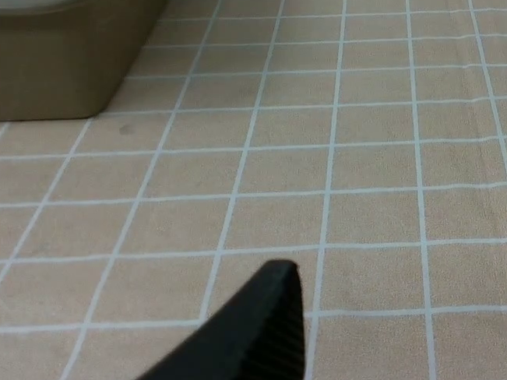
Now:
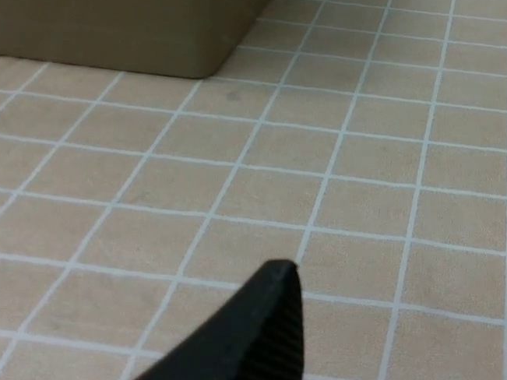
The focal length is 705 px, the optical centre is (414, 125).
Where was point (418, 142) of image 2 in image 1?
[324, 147]
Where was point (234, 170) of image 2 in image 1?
[135, 206]
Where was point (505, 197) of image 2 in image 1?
[416, 188]
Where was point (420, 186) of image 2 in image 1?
[329, 191]
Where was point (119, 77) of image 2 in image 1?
[4, 128]
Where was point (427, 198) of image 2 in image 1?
[338, 202]
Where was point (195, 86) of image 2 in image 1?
[86, 126]
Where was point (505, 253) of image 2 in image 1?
[420, 243]
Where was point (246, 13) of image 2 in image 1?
[130, 43]
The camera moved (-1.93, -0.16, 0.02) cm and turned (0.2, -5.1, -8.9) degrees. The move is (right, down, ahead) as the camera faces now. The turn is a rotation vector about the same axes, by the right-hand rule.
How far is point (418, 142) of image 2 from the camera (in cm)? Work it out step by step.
Match in image 1: (324, 147)
Lens distortion: small
Without the rotation = (324, 147) rotated by (-0.2, 5.1, 8.9) degrees = (384, 140)
Disparity in x = 384 - 418 = -34 px
Pixels from centre = 384 - 414 = -30 px
Depth = (focal length · move right - pixels from centre · move ahead) / disparity = (705 · (-1.93) - (-30) · 0.02) / (-34) = (-1360.65 - (-0.6)) / (-34) = -1360.05 / (-34) = 40.0 cm
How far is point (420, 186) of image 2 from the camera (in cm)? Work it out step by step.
Match in image 1: (329, 191)
Lens distortion: small
Without the rotation = (329, 191) rotated by (-0.2, 5.1, 8.9) degrees = (383, 184)
Disparity in x = 383 - 420 = -37 px
Pixels from centre = 383 - 414 = -31 px
Depth = (focal length · move right - pixels from centre · move ahead) / disparity = (705 · (-1.93) - (-31) · 0.02) / (-37) = (-1360.65 - (-0.62)) / (-37) = -1360.03 / (-37) = 36.8 cm
